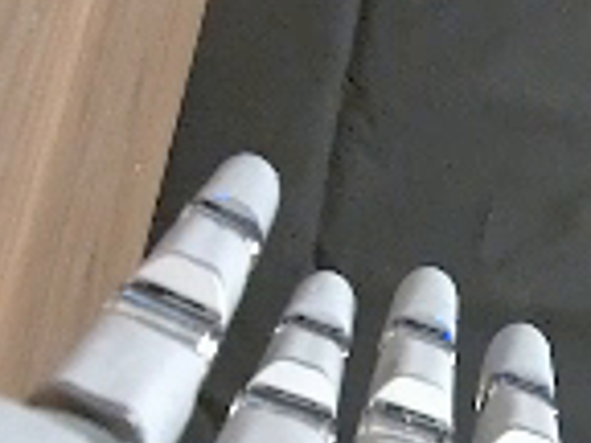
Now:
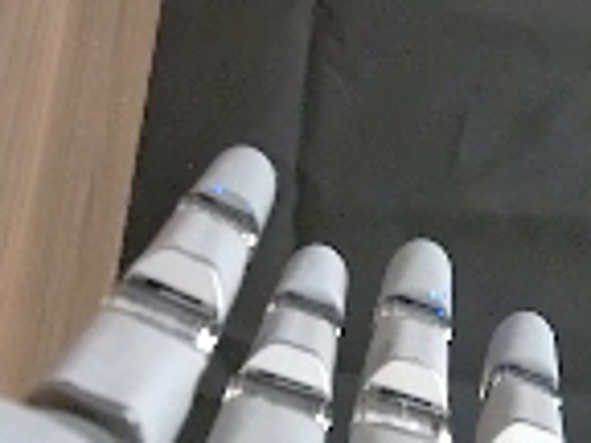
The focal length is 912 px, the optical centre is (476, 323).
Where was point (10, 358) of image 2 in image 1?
out of view
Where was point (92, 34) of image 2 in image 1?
[102, 104]
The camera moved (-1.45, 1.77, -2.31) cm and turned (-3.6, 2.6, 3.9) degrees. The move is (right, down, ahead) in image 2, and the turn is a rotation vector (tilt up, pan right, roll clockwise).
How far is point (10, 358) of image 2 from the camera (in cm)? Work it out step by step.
In image 1: out of view, so can't triangulate
Estimated depth ~ 33.2 cm
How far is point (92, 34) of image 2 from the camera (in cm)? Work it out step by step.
In image 1: (102, 104)
Lens distortion: small, but non-square pixels can throw off triangulation
Estimated depth ~ 38.1 cm
